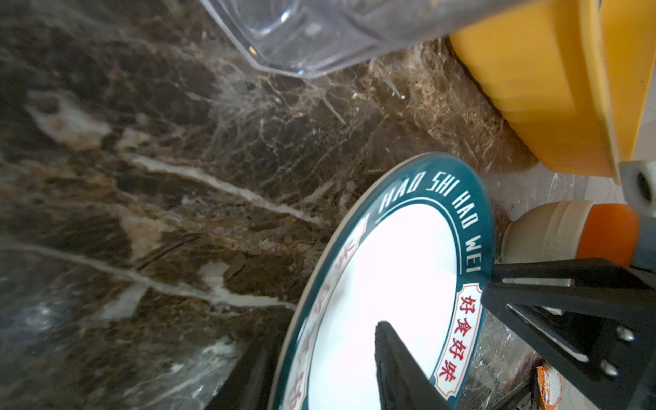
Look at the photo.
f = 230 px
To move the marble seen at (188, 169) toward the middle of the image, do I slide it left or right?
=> right
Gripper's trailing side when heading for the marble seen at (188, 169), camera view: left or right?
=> right
